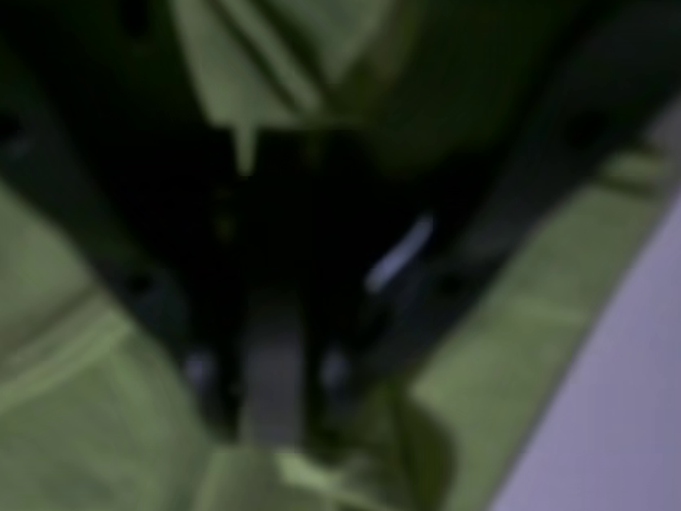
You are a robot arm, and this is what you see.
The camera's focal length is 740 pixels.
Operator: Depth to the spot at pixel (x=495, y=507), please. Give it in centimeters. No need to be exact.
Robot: 13 centimeters.
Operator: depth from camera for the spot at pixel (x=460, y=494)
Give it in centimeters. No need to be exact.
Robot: Approximately 13 centimeters.
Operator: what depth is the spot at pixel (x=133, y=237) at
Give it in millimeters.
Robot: 77 millimeters, roughly.
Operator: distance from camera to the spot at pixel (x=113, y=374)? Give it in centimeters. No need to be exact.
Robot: Looks like 14 centimeters.
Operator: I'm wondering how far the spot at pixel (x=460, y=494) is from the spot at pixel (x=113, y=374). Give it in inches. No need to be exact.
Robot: The distance is about 3 inches.
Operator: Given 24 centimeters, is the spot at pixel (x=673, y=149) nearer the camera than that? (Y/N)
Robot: Y
